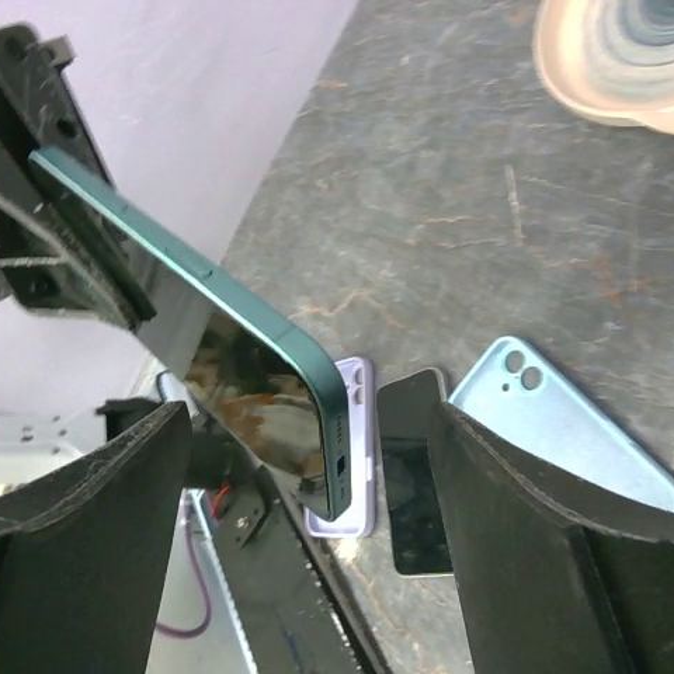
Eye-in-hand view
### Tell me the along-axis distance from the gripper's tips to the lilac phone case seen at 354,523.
9.4cm

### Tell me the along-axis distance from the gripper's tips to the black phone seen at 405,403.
15.9cm

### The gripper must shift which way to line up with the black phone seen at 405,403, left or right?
right

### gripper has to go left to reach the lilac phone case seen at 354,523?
no

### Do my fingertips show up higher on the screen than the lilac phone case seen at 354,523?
yes

